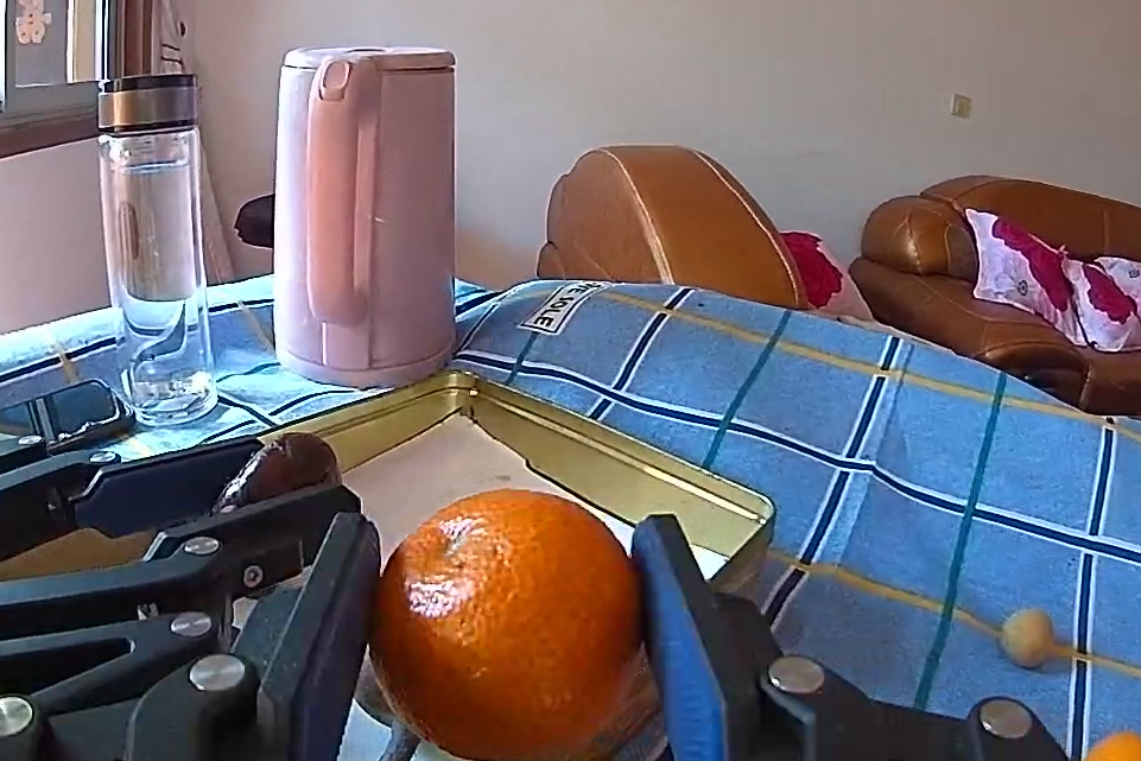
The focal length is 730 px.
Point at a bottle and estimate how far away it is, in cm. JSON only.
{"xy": [145, 114], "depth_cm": 37.1}
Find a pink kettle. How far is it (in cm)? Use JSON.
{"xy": [362, 157], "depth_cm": 41.4}
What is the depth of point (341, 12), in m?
2.323
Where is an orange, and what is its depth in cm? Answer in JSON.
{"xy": [507, 613], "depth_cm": 9.5}
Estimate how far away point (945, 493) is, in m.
0.338
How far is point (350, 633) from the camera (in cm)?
9.3
